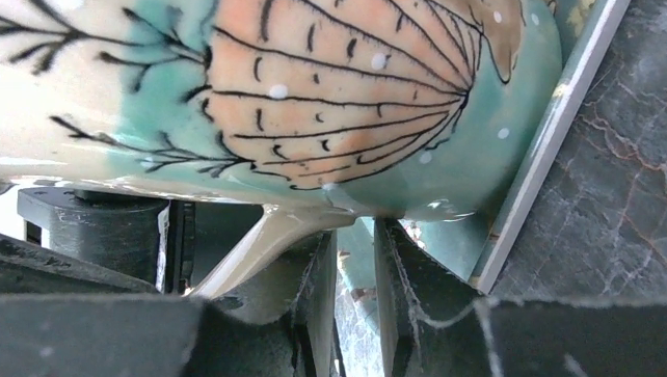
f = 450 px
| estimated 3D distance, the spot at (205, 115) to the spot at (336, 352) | 7.8 inches |
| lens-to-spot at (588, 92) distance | 4.1 inches |
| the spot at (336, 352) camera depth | 9.7 inches |
